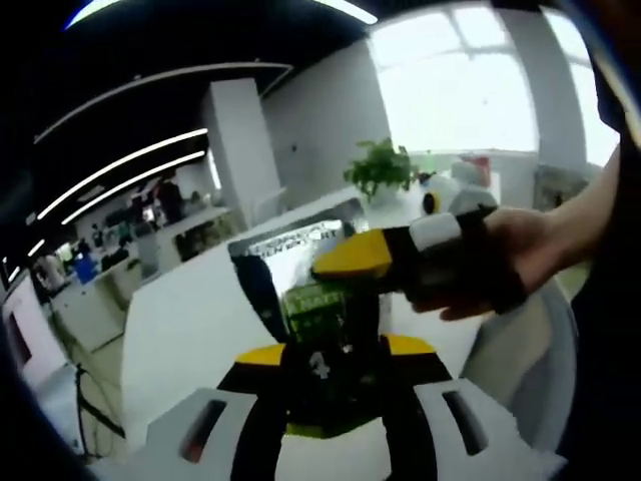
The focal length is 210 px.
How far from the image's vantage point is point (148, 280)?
4.903 feet

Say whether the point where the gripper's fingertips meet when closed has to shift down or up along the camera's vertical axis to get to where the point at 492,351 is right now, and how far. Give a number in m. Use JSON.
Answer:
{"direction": "down", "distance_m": 0.136}

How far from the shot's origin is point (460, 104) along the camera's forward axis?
1.56 meters

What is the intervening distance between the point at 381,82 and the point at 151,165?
4.56 meters

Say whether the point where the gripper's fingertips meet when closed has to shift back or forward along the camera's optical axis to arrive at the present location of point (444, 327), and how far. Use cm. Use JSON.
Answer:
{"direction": "forward", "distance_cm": 20.3}

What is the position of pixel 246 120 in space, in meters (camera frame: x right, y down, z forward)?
(-1.155, -1.746, 2.630)

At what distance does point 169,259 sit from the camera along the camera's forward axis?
1779 mm

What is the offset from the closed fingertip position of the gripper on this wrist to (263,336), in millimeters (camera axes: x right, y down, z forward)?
(-131, 159, 291)

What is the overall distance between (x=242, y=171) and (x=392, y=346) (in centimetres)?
310.3

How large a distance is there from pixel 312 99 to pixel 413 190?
8.133 feet

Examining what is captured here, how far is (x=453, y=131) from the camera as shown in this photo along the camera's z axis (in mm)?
1770

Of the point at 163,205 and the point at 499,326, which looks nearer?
the point at 499,326

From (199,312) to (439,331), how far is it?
0.62 m

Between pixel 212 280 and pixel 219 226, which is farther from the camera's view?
pixel 219 226

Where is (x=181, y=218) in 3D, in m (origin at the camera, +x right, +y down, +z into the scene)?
(-2.478, -0.358, 3.061)

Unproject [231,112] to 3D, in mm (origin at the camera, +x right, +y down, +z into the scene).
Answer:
(-1342, -1818, 2446)

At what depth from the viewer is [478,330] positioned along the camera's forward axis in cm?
28.9

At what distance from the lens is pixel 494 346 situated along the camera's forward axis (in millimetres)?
242

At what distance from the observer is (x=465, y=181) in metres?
0.17

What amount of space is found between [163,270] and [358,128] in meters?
2.81

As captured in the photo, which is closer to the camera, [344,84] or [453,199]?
[453,199]

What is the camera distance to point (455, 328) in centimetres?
31.5

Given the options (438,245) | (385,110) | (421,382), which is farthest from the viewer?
(385,110)

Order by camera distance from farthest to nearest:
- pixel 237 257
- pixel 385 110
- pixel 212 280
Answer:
pixel 385 110
pixel 212 280
pixel 237 257

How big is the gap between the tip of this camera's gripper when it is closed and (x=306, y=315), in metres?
0.01

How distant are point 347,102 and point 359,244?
297.5 cm

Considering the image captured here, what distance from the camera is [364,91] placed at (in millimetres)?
2212
